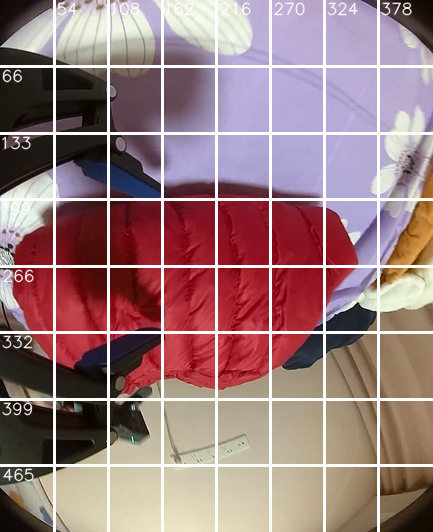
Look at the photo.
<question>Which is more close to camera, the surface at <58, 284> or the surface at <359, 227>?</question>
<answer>the surface at <58, 284></answer>
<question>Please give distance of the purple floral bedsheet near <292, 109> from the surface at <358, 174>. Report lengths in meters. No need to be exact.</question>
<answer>approx. 0.16 metres</answer>
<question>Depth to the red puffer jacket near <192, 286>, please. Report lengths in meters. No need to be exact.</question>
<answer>approx. 0.13 metres</answer>
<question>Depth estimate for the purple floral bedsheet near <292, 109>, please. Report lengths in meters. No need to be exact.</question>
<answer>approx. 0.14 metres</answer>
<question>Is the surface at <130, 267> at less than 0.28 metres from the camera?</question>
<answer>yes</answer>
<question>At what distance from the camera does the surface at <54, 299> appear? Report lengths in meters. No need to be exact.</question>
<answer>approx. 0.10 metres</answer>
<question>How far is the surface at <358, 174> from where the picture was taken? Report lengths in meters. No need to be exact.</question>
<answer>approx. 0.22 metres</answer>
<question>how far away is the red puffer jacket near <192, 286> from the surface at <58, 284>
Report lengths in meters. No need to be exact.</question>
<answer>approx. 0.09 metres</answer>
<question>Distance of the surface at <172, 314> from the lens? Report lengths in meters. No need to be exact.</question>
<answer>approx. 0.13 metres</answer>
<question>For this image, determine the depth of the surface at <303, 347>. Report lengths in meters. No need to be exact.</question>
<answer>approx. 0.53 metres</answer>
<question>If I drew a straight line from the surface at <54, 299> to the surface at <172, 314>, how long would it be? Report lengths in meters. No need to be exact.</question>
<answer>approx. 0.08 metres</answer>
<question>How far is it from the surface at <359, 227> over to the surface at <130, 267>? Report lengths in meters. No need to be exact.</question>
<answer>approx. 0.41 metres</answer>
